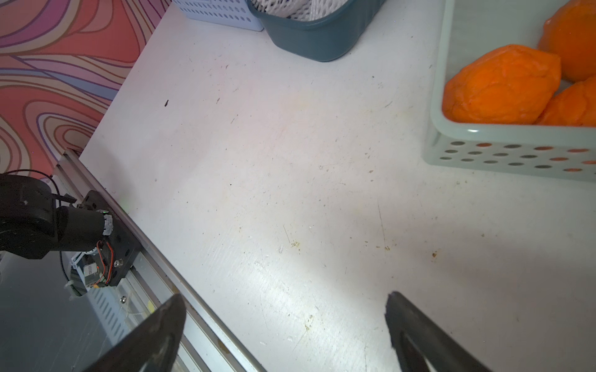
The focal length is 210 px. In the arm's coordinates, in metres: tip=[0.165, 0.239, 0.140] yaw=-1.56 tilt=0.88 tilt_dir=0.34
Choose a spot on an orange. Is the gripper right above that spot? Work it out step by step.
Orange: pixel (503, 88)
Where the gripper would land: (335, 284)
Error right in the image ~ 0.138 m
Error up in the image ~ 0.129 m
Image right, in the arm's axes = (cos(yaw), sin(yaw)) = (cos(-1.56), sin(-1.56)) = (0.011, -1.000)
Image up, in the arm's axes = (-sin(yaw), cos(yaw)) = (1.000, 0.011)
Move = error right * image right + error up * image up = 0.138 * (0.011, -1.000) + 0.129 * (1.000, 0.011) = (0.131, -0.137) m
Target = tip + move = (0.165, 0.239) + (0.131, -0.137) = (0.296, 0.102) m
Length of the move = sqrt(0.131**2 + (-0.137)**2) = 0.190 m
Lined up (within 0.02 m)? 0.190 >= 0.02, so no
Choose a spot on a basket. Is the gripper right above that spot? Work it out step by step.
Basket: pixel (483, 25)
Where the gripper would land: (335, 284)
Error right in the image ~ 0.174 m
Error up in the image ~ 0.241 m
Image right, in the arm's axes = (cos(yaw), sin(yaw)) = (cos(-1.56), sin(-1.56)) = (0.011, -1.000)
Image up, in the arm's axes = (-sin(yaw), cos(yaw)) = (1.000, 0.011)
Move = error right * image right + error up * image up = 0.174 * (0.011, -1.000) + 0.241 * (1.000, 0.011) = (0.243, -0.171) m
Target = tip + move = (0.165, 0.239) + (0.243, -0.171) = (0.408, 0.068) m
Length of the move = sqrt(0.243**2 + (-0.171)**2) = 0.297 m
Lined up (within 0.02 m)? 0.297 >= 0.02, so no
